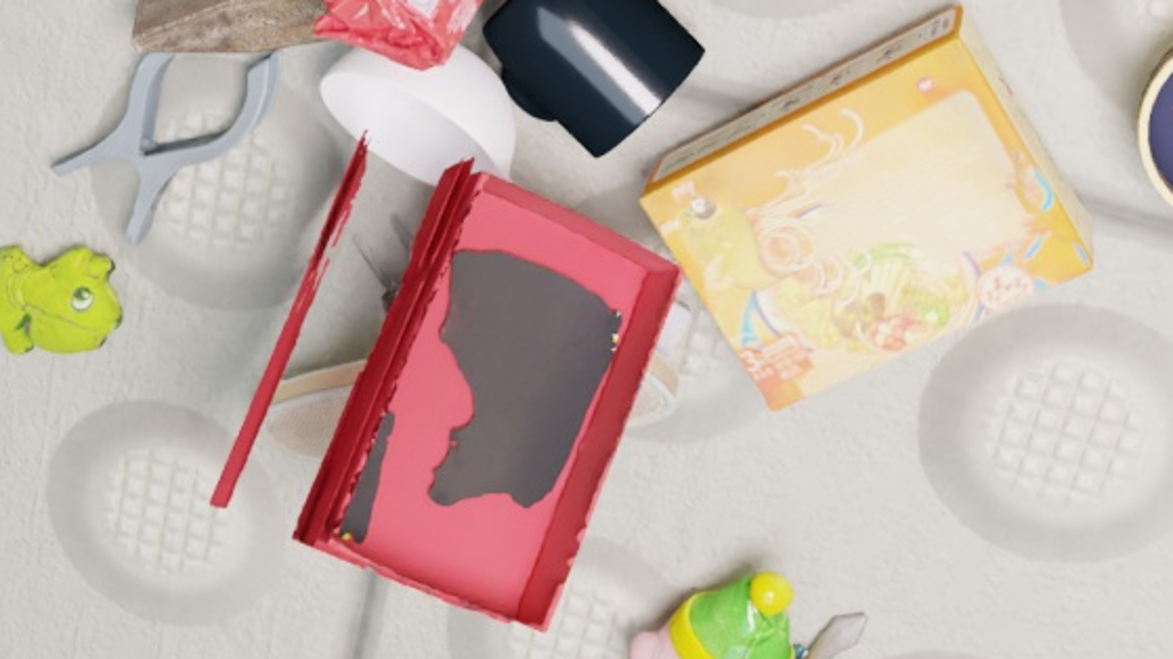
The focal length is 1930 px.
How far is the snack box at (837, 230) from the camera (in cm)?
103.7
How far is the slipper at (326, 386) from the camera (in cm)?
113.0
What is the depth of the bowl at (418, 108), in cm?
107.1
